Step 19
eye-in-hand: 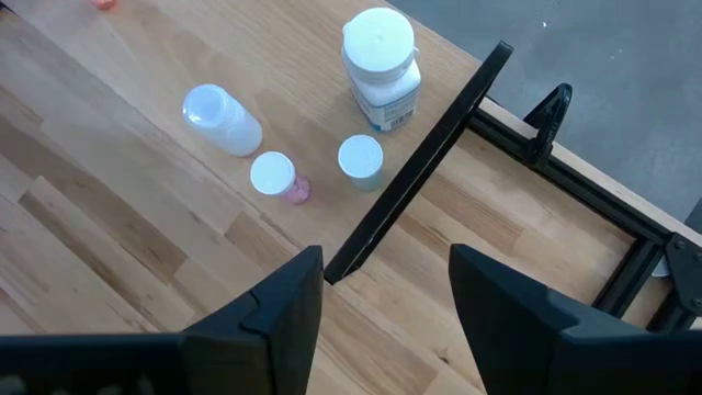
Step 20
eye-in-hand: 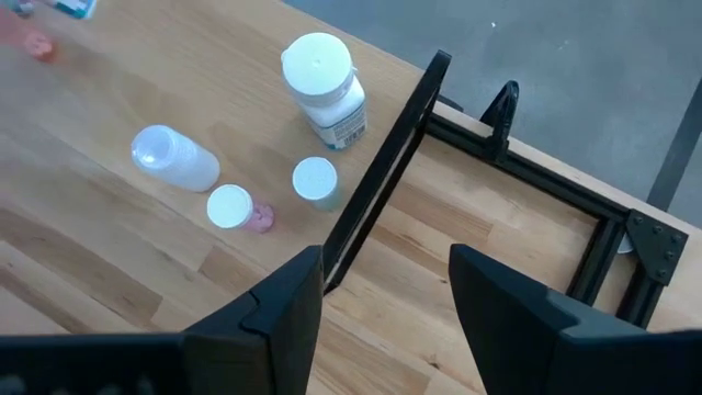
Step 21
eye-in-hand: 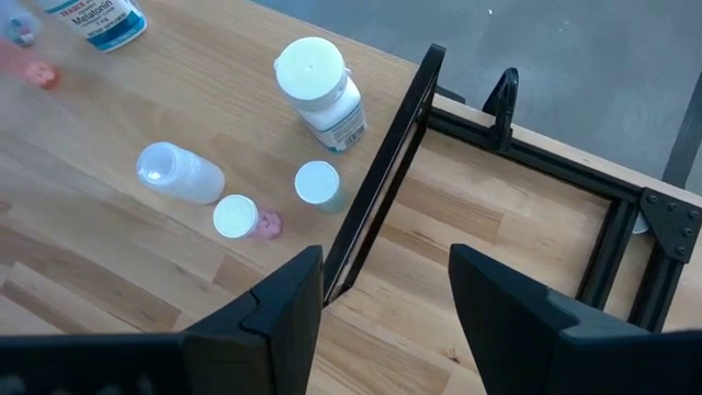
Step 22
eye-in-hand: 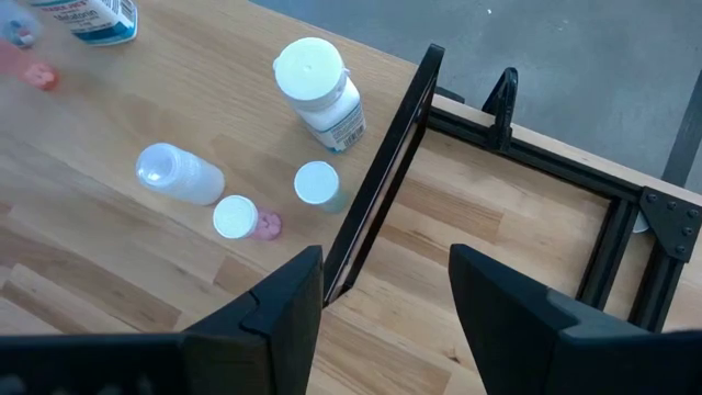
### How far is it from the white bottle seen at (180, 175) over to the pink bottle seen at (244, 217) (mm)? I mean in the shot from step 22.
55mm

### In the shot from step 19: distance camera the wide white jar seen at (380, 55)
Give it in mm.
193mm

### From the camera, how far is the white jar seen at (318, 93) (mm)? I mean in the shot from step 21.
198mm

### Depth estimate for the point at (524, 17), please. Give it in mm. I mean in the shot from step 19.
1345mm

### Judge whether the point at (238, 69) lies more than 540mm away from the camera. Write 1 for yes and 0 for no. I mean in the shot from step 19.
0

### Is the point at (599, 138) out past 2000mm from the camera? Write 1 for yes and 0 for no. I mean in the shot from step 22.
0

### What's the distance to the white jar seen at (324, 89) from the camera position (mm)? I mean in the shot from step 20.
198mm

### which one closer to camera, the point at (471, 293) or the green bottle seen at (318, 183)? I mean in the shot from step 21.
the point at (471, 293)

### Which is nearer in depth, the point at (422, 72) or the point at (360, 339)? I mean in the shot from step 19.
the point at (422, 72)

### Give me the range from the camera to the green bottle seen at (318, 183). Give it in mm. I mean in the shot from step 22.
213mm

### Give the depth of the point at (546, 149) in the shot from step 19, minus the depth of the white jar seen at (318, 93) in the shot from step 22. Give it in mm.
178mm

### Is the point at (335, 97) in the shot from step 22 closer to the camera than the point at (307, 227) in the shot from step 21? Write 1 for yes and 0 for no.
1

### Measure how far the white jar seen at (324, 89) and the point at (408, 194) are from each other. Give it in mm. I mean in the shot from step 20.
243mm

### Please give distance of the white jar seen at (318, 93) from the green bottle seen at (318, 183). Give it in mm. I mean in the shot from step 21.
51mm

